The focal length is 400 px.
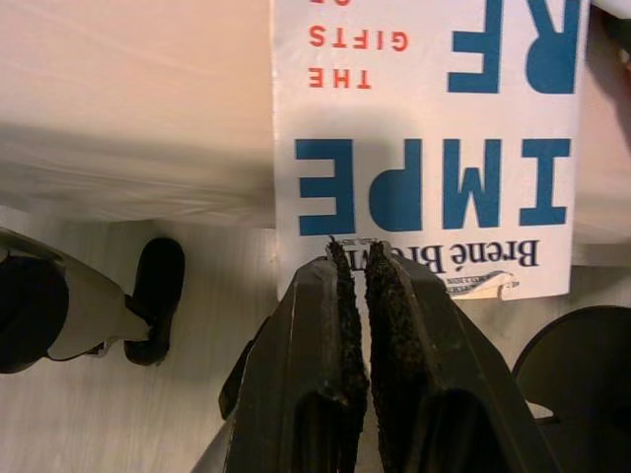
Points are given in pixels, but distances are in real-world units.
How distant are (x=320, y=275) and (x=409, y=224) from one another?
10.4 centimetres

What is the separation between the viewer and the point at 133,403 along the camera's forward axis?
25.79 inches

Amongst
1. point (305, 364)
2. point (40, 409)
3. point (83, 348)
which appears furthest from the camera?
point (40, 409)

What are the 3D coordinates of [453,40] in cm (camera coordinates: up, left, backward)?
(8.2, -5.8, -16.7)

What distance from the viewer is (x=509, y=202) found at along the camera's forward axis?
0.188 metres

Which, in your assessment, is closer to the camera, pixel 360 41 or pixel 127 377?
pixel 360 41

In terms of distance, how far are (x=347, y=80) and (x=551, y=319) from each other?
689mm

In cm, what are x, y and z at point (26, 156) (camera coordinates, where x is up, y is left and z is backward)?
(3.9, 14.5, -19.7)

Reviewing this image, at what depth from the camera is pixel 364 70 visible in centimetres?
16.1

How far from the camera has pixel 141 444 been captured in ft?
2.156

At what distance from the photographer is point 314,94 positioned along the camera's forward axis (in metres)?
0.160

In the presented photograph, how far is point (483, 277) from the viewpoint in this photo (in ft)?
0.625

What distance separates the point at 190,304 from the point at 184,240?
106mm

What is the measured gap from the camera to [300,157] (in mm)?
164

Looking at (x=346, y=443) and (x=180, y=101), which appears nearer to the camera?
(x=346, y=443)

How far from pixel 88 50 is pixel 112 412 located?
65.0cm

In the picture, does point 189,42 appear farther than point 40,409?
No

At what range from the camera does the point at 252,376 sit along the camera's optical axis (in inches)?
2.53

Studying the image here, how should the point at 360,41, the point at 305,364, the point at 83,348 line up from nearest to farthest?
the point at 305,364 < the point at 360,41 < the point at 83,348

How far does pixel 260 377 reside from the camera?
0.209 ft

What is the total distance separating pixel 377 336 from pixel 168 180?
0.525ft

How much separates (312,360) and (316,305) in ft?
0.041

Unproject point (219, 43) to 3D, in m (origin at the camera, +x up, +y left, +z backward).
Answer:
(0.085, 0.043, -0.177)
